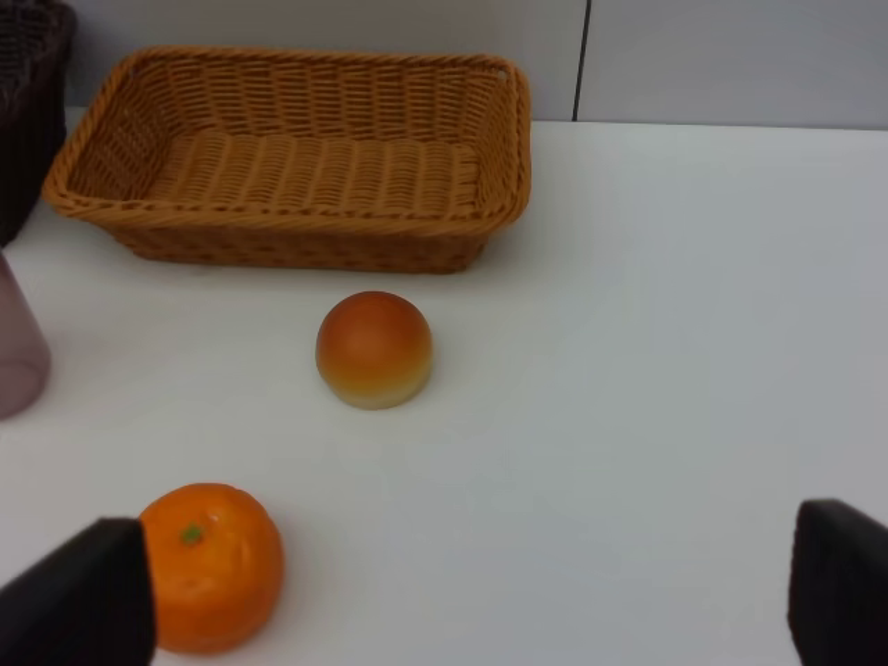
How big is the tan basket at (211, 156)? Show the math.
Real size ≈ 27.8 cm
Edges: (61, 151), (528, 166)
Size in pixels = √((528 − 61)² + (166 − 151)²) = 467 px
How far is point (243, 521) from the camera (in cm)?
35.2
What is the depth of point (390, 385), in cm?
43.9
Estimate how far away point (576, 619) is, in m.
0.37
